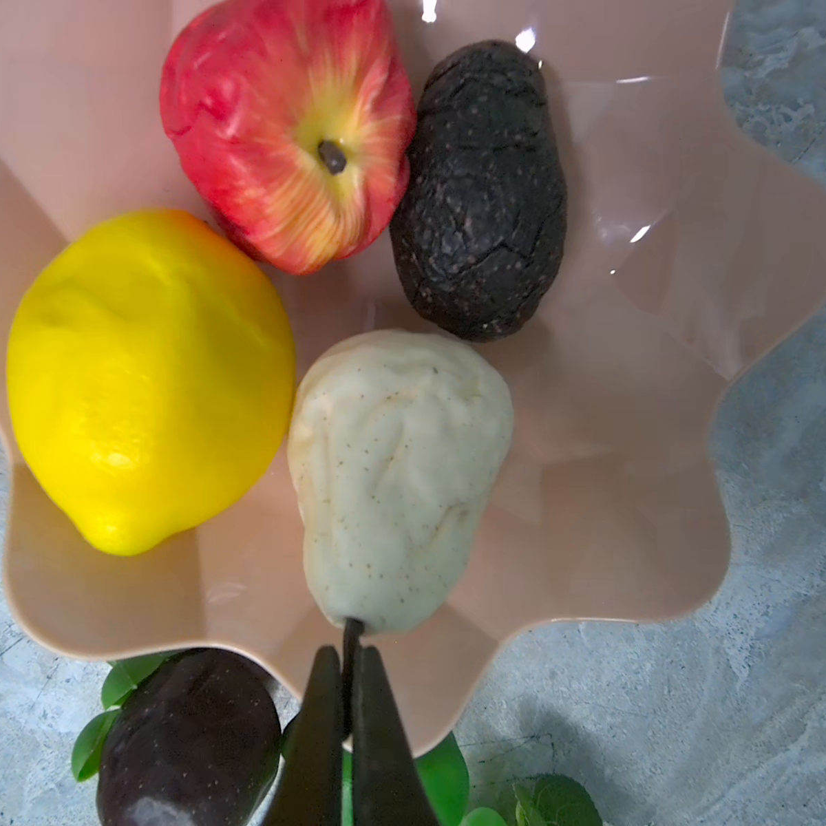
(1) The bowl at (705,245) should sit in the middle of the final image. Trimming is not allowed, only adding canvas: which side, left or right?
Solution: right
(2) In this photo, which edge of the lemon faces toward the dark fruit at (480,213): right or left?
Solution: right
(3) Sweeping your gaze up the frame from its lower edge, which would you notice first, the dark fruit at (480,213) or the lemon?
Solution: the lemon
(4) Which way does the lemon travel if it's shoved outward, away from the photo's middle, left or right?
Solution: left
